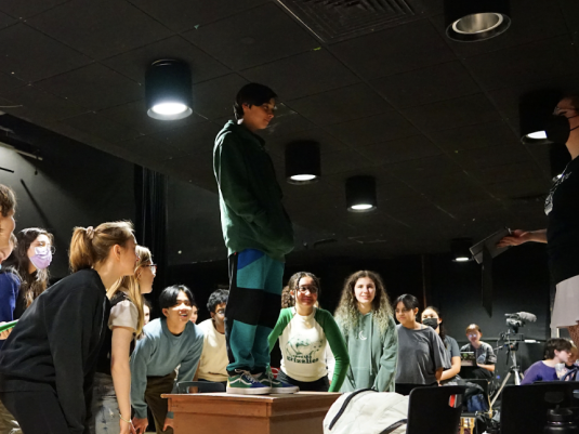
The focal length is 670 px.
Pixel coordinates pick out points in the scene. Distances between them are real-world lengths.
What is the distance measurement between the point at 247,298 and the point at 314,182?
440 centimetres

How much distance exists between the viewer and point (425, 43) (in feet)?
14.0

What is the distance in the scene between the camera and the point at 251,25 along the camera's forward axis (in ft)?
12.9

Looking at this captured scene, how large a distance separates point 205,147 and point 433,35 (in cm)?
257

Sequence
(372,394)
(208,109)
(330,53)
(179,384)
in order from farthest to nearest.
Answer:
1. (208,109)
2. (330,53)
3. (179,384)
4. (372,394)

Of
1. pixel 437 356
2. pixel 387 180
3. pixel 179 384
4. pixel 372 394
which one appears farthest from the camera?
pixel 387 180

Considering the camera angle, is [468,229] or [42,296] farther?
[468,229]

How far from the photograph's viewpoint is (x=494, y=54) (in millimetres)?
4432

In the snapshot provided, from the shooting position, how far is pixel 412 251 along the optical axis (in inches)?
472

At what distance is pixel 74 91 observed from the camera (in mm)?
4663

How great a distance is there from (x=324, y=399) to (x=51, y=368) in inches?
55.4

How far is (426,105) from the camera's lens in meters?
5.26

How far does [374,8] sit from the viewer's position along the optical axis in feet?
12.5

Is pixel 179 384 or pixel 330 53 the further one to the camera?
pixel 330 53

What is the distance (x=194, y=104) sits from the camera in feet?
16.7

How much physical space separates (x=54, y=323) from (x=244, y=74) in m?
2.79

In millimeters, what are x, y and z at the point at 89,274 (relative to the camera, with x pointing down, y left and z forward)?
(200, 699, 2295)

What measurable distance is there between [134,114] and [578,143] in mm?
3479

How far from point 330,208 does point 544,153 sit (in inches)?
110

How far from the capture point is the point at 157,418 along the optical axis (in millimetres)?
4447

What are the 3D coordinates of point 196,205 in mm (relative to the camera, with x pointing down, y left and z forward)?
(-180, 1422, 10212)

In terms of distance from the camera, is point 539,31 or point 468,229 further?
point 468,229

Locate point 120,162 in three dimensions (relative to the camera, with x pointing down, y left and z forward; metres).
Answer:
(-0.79, 2.45, 9.66)
